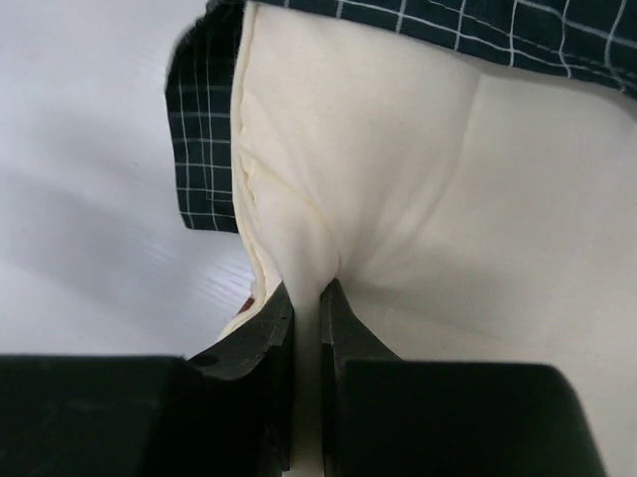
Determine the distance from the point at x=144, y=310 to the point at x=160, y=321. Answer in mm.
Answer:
Roughly 13 mm.
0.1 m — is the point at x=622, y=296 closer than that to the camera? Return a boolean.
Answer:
False
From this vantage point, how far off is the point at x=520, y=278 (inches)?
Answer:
7.8 in or so.
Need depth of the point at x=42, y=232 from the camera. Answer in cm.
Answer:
Estimated at 27.8 cm.
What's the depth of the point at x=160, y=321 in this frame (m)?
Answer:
The point at x=160, y=321 sits about 0.284 m away.
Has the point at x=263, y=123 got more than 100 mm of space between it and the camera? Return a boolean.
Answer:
True
